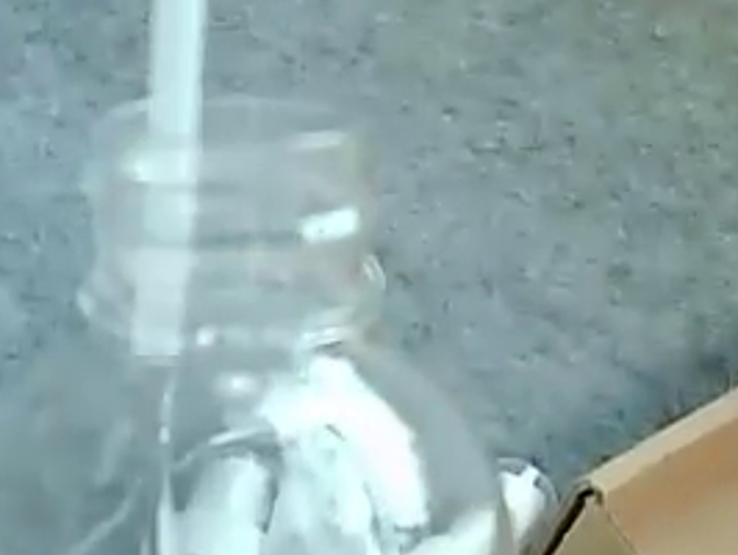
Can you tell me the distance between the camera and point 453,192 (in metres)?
0.350

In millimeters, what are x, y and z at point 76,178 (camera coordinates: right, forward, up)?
(-76, 327, 26)

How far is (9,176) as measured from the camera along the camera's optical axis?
1.060ft

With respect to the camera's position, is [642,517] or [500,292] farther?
[500,292]

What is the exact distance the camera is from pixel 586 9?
0.415 meters

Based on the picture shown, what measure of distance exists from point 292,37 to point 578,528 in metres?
0.189

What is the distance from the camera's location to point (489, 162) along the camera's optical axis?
361 millimetres

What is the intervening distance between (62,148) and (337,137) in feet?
0.242

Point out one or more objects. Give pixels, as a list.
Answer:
- clear bottle (223, 542)

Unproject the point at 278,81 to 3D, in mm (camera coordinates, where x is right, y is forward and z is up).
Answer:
(-26, 366, 56)

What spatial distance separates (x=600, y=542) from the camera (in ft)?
0.801

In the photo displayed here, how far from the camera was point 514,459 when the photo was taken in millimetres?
296

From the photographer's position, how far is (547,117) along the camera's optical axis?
37.7 centimetres

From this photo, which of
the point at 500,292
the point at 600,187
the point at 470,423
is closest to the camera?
the point at 470,423

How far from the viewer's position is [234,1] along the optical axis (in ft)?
1.266

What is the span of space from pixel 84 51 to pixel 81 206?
0.060m

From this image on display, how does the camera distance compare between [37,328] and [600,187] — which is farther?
[600,187]

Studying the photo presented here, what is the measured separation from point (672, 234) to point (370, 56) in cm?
10.3
